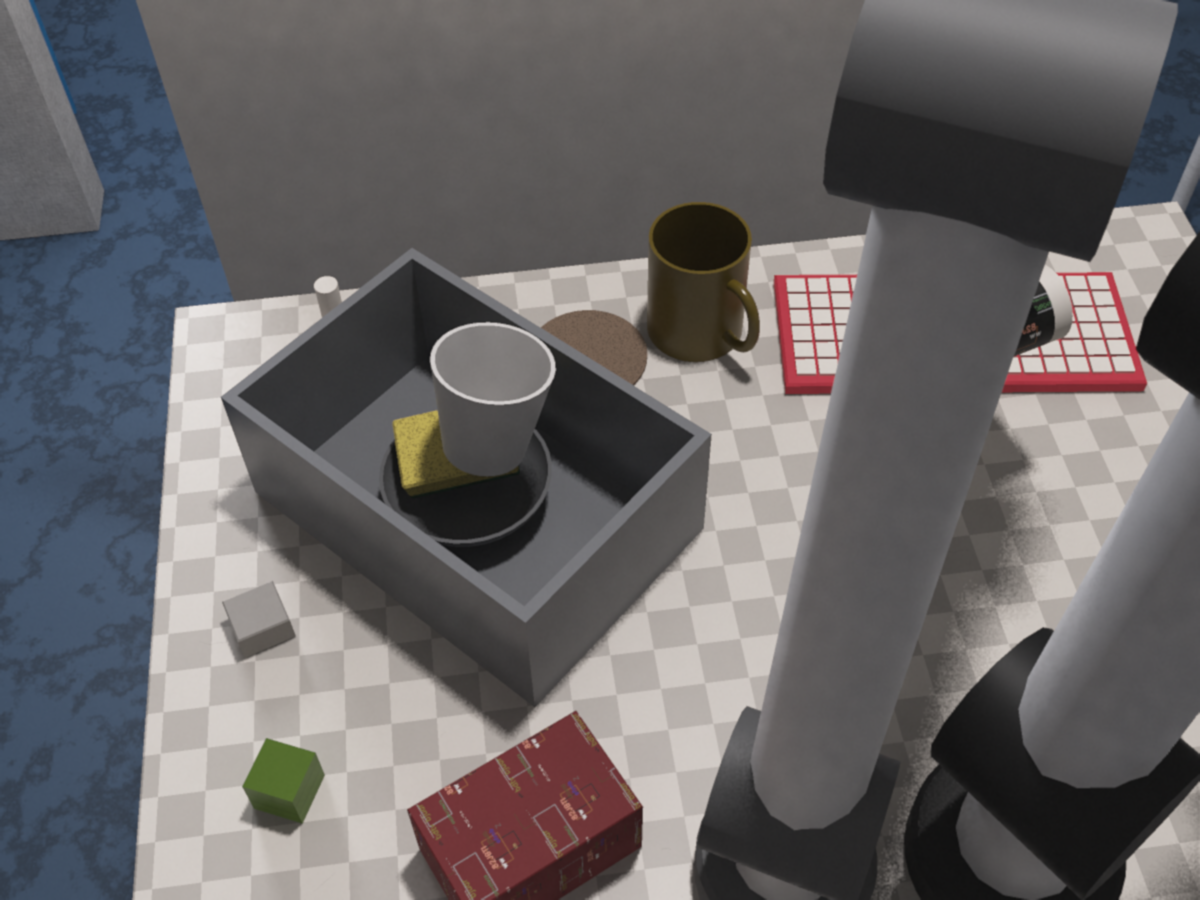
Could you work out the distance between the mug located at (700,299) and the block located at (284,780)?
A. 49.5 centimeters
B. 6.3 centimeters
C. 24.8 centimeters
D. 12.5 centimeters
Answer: A.
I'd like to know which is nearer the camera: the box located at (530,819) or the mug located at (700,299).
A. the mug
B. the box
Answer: B.
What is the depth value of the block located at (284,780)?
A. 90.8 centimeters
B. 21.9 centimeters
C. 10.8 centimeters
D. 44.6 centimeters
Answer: A.
